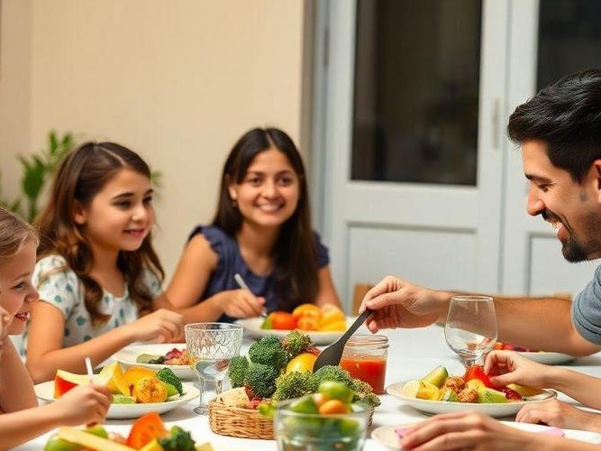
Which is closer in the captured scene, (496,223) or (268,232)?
(268,232)

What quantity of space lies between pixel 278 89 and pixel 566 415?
3.03 metres

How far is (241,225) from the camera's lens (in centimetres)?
382

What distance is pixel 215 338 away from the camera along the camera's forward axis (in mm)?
2123

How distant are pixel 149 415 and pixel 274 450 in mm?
223

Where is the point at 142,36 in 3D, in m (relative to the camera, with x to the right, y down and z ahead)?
(-0.64, -0.76, 5.02)

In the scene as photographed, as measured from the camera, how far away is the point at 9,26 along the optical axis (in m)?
4.89

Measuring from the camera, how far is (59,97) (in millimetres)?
5092

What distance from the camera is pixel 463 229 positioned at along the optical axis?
195 inches

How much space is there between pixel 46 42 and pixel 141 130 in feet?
1.74

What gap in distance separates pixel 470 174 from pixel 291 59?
85 centimetres

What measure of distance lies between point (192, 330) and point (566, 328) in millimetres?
932

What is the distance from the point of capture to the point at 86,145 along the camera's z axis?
315cm

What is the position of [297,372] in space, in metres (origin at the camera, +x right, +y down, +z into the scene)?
(0.00, 0.23, 1.89)

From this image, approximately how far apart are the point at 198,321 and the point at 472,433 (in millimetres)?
1774

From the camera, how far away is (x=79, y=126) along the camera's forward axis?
5081 mm

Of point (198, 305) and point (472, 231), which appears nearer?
point (198, 305)

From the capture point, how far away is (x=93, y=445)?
156 cm

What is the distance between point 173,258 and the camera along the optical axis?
506 centimetres

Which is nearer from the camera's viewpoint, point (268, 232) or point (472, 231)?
point (268, 232)

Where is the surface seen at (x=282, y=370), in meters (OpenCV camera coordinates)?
(-0.03, 0.25, 2.11)
